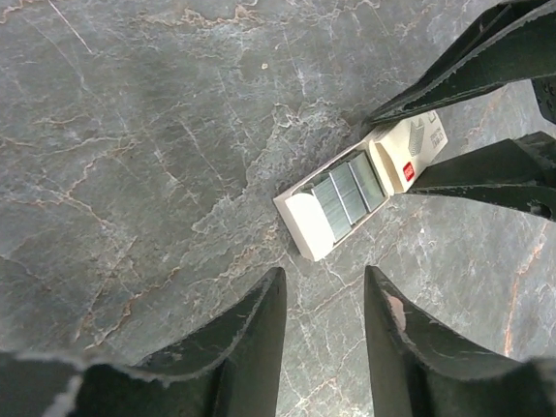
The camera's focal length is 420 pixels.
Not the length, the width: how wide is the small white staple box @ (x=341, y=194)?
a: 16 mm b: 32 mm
b
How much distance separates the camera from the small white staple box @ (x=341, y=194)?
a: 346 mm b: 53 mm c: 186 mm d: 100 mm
c
